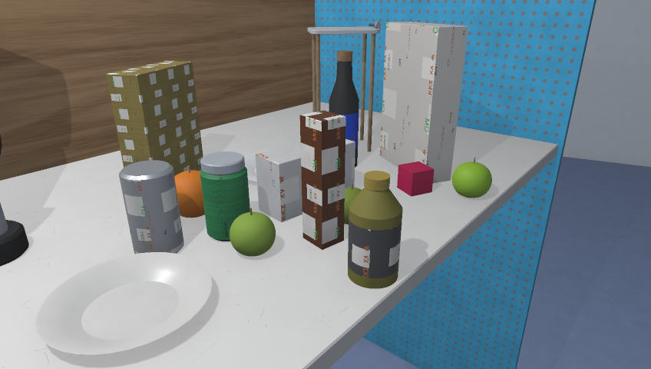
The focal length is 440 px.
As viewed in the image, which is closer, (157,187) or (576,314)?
(157,187)

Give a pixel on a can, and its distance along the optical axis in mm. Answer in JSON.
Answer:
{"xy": [152, 207], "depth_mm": 560}

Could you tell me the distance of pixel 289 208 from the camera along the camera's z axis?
2.277 feet

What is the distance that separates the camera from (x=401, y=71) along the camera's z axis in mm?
851

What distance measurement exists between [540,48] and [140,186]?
36.51 inches

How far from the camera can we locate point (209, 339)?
454 mm

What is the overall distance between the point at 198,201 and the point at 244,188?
0.097 meters

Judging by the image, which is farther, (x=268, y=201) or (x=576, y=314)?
(x=576, y=314)

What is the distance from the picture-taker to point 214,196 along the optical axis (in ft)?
1.983

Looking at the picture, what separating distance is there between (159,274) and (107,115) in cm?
58.2

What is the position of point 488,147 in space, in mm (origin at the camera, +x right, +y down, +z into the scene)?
(386, -88, 1041)

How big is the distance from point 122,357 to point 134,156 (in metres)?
0.388

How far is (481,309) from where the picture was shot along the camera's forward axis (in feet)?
4.391

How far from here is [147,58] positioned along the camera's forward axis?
1.021 metres

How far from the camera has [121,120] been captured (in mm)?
712

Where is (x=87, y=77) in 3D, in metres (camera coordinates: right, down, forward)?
(-0.504, -0.226, 0.931)

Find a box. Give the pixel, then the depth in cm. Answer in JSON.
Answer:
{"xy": [322, 177], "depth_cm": 57.3}

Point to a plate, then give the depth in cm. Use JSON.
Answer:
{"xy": [123, 303], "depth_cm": 50.2}

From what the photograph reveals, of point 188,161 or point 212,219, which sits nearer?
point 212,219

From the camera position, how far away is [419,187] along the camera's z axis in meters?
0.781
